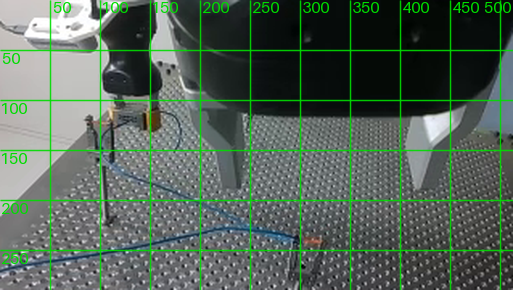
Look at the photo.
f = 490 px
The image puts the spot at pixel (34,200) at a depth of seven hundred twenty-seven millimetres.
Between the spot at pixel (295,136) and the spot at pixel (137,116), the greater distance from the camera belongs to the spot at pixel (295,136).
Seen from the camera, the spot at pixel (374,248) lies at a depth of seven hundred nineteen millimetres.
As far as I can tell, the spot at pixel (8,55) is one thousand eight hundred forty-six millimetres from the camera.
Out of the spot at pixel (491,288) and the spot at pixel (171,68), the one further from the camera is the spot at pixel (171,68).
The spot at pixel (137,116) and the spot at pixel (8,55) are one thousand three hundred eighty-one millimetres apart.
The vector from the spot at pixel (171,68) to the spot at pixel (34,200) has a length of four hundred ninety-eight millimetres.
